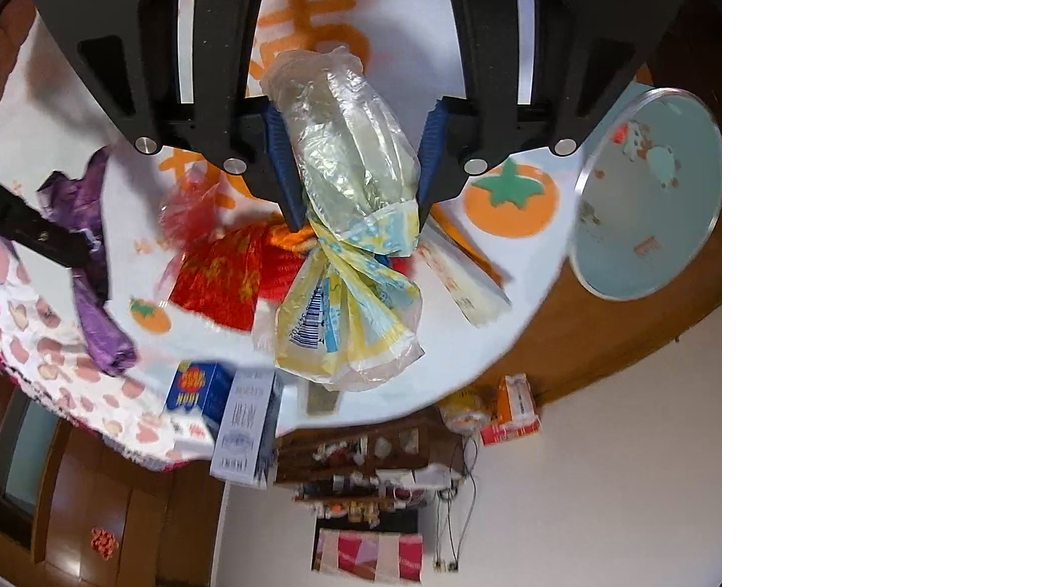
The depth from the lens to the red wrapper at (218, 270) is 16.9 centimetres.
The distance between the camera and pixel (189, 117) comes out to 6.1 centimetres.
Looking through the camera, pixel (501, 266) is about 20.6 centimetres away.
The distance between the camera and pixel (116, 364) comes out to 14.5 centimetres.
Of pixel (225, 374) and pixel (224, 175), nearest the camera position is pixel (224, 175).
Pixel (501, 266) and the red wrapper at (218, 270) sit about 18.9 centimetres from each other.
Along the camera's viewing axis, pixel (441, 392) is 34.4 centimetres out.
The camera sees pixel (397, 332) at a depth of 12.1 centimetres.
